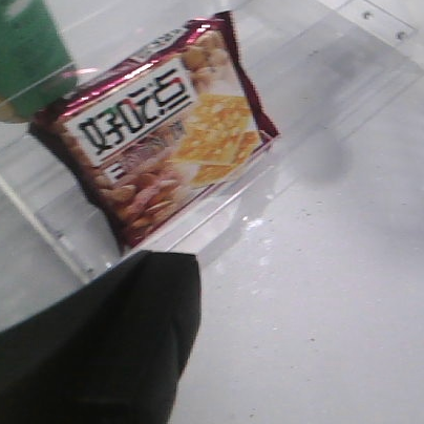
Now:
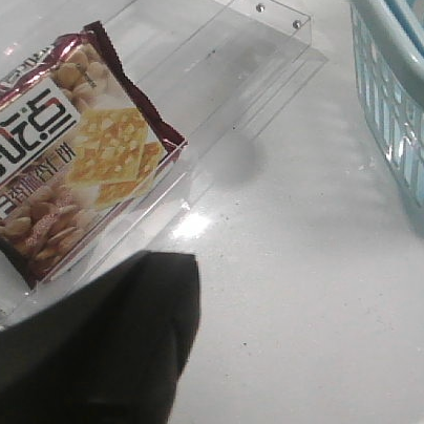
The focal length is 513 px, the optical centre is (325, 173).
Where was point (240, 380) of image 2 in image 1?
[307, 373]
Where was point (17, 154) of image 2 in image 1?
[136, 125]
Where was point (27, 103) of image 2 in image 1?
[154, 79]
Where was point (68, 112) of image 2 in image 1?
[187, 93]
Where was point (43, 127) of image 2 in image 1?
[163, 103]
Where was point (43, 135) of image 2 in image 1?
[162, 111]
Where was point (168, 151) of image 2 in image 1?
[263, 142]
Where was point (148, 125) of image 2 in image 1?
[251, 114]
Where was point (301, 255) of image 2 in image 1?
[378, 262]
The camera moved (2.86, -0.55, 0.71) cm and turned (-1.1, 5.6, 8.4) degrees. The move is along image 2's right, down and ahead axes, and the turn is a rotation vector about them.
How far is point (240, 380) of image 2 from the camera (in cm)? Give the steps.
In image 1: (307, 373)
Lens distortion: small
Without the rotation = (307, 373) rotated by (1.1, -5.6, -8.4) degrees = (286, 367)
Shift in x = 286 − 240 = 46 px
Pixels from centre = 286 − 325 = -39 px
Depth = (focal length × move right − pixels from centre × move ahead) ÷ shift = (513 × 2.86 − (-39) × 0.71) ÷ 46 = (1467.18 − (-27.69)) ÷ 46 = 1494.87 ÷ 46 = 32.5 cm
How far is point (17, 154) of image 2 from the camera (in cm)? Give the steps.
In image 1: (136, 125)
Lens distortion: small
Without the rotation = (136, 125) rotated by (1.1, -5.6, -8.4) degrees = (71, 146)
Shift in x = 71 − 17 = 54 px
Pixels from centre = 71 − 325 = -254 px
Depth = (focal length × move right − pixels from centre × move ahead) ÷ shift = (513 × 2.86 − (-254) × 0.71) ÷ 54 = (1467.18 − (-180.34)) ÷ 54 = 1647.52 ÷ 54 = 30.5 cm
